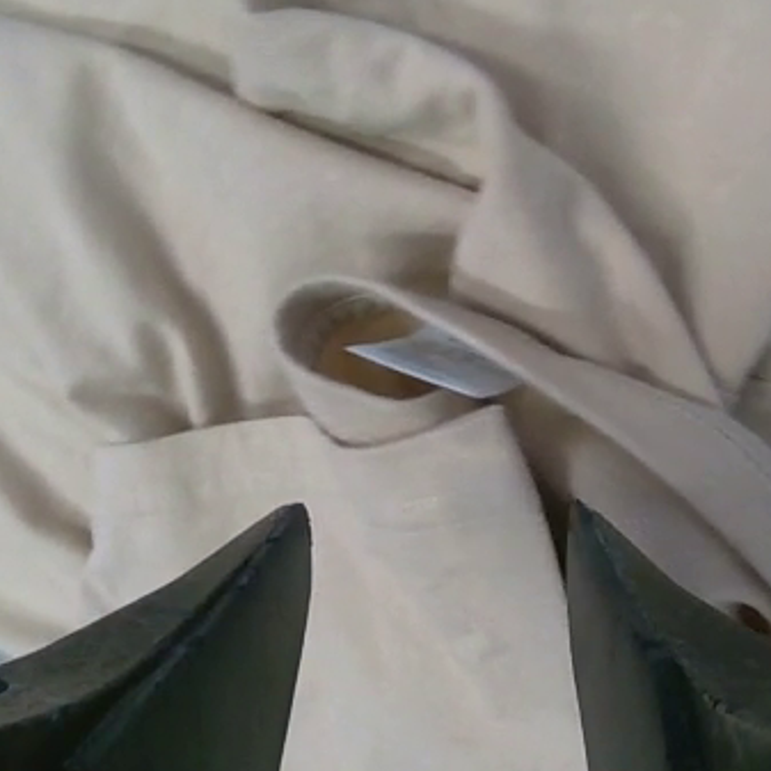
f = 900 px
1. Where is the tan cloth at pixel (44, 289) left-right relative to the gripper fingers, and how far?
left 4.9 inches
2. How far must I push the gripper forward so the fingertips line up with the tan cloth?
4.8 inches
